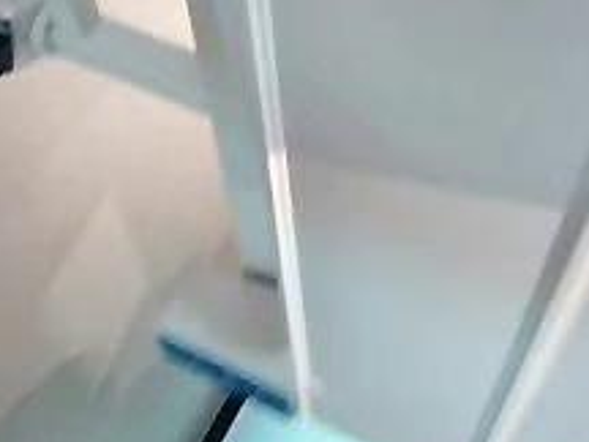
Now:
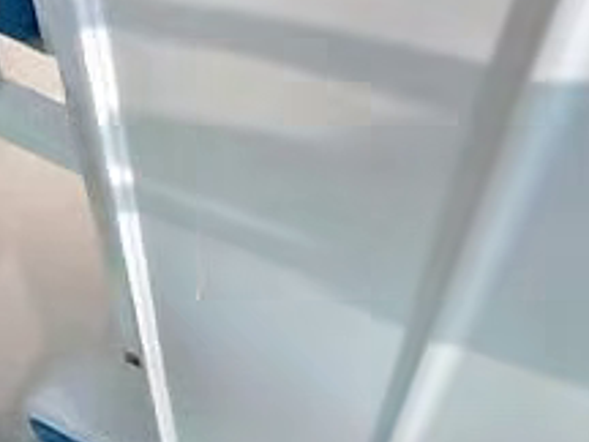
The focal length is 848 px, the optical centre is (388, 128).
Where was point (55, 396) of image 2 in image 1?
[179, 312]
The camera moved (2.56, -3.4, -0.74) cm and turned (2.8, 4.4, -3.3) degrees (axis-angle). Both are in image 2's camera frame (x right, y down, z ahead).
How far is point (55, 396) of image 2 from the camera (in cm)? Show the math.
In image 1: (179, 312)
Lens distortion: small
With the camera's turn undone = (179, 312) rotated by (-2.8, -4.4, 3.3) degrees = (94, 346)
Parallax in y = 346 - 396 = -50 px
Pixels from centre = 346 - 128 = 218 px
Depth = (focal length · move down - pixels from centre · move ahead) / parallax = (848 · (-3.4) - 218 · (-0.74)) / (-50) = (-2883.2 - (-161.32)) / (-50) = -2721.88 / (-50) = 54.4 cm
